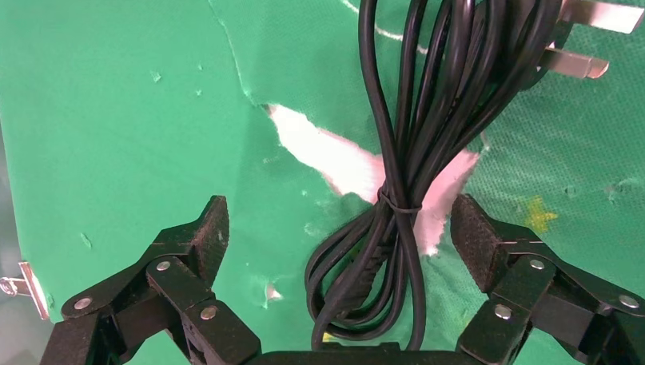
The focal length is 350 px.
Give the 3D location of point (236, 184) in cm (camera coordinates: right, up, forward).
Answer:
(-5.3, -0.2, 21.5)

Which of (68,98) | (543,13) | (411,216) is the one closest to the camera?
(543,13)

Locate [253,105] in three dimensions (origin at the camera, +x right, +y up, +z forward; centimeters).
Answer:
(-3.8, 4.2, 19.1)

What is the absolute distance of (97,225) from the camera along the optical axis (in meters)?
0.290

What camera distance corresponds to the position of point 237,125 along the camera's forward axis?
0.200 meters

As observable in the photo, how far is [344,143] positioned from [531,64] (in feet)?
0.286

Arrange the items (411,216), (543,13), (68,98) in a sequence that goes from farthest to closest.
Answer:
(68,98)
(411,216)
(543,13)

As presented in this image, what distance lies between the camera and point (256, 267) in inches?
9.22

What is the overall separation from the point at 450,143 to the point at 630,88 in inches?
2.54

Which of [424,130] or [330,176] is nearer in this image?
[424,130]

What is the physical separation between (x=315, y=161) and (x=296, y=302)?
102mm

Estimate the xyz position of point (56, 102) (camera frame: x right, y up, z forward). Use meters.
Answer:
(-0.200, 0.060, 0.258)

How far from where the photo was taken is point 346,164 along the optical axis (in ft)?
0.596

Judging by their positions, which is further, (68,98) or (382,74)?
(68,98)

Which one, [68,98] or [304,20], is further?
[68,98]

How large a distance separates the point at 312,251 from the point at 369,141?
0.079m

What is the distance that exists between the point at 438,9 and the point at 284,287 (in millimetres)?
181

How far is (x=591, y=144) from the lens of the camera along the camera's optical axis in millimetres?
136

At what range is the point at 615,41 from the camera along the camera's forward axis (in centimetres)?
12.3

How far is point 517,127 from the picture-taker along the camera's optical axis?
0.143 metres

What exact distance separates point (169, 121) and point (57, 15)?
0.343ft

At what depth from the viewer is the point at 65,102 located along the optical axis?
0.253m

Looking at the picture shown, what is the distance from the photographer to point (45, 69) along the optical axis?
24.9cm
